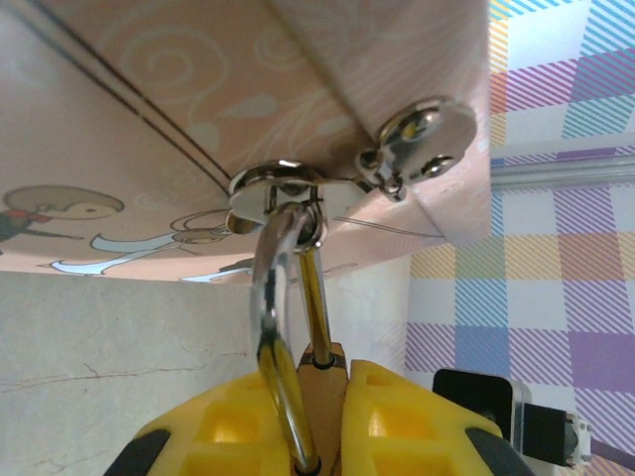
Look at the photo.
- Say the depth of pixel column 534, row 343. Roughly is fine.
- ~64 cm
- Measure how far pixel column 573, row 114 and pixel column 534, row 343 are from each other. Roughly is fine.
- ~38 cm
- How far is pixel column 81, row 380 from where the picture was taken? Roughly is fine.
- ~13 cm
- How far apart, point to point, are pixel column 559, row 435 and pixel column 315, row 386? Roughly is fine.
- ~15 cm
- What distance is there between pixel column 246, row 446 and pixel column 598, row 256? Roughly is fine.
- ~78 cm
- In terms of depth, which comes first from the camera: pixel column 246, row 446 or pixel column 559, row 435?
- pixel column 246, row 446
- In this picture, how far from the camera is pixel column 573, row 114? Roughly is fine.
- ~62 cm
